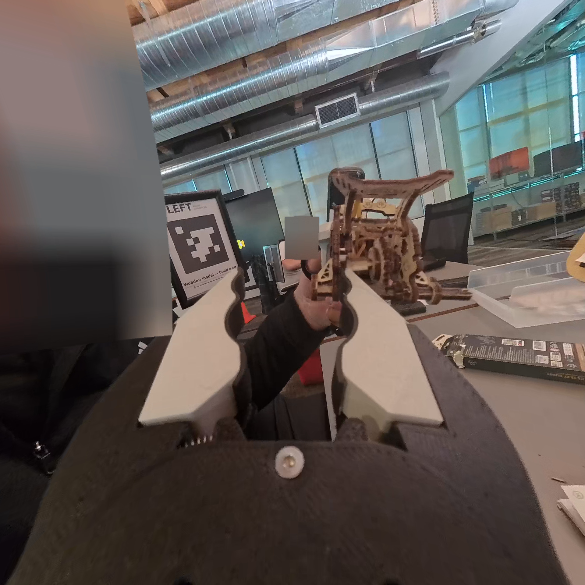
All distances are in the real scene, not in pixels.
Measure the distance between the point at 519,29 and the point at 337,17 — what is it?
2.191 m

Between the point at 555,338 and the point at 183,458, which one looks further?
the point at 555,338

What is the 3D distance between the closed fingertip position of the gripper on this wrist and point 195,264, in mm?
650

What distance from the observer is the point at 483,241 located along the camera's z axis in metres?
4.557

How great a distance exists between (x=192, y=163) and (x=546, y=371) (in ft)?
16.764

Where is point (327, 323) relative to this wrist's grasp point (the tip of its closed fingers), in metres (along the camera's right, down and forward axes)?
(0.044, 0.054, 0.164)

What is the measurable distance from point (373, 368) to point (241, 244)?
13.076ft

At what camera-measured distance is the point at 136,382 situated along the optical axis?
2.73 inches

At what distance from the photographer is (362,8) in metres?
2.230

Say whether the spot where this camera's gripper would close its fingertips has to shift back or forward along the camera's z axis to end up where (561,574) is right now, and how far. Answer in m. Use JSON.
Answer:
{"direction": "back", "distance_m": 0.113}

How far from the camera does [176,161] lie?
14.244 ft

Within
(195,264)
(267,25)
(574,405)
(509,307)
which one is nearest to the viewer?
(574,405)

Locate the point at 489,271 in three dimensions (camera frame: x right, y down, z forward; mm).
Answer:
(566, -59, 706)

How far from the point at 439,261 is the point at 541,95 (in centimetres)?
527.6

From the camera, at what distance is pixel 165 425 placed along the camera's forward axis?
6.0 cm

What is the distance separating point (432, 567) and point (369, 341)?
53mm

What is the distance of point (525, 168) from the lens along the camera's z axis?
4115mm

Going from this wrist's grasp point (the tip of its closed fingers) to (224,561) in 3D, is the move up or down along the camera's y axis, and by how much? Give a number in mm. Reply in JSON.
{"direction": "down", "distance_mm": 56}

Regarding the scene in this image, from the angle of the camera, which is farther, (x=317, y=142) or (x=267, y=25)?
(x=317, y=142)

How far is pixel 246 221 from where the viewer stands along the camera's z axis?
3.828 m

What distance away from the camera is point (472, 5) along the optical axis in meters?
2.573

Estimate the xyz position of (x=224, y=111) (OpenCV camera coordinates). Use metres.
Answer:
(-0.830, -2.223, 3.006)

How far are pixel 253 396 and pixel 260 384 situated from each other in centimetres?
2.8

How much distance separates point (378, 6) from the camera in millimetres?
2258

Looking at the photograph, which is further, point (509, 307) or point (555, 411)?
point (509, 307)

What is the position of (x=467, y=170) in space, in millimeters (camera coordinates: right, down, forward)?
(3186, -2225, 4475)

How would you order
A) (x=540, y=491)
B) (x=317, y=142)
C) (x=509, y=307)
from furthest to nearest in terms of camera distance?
(x=317, y=142) → (x=509, y=307) → (x=540, y=491)
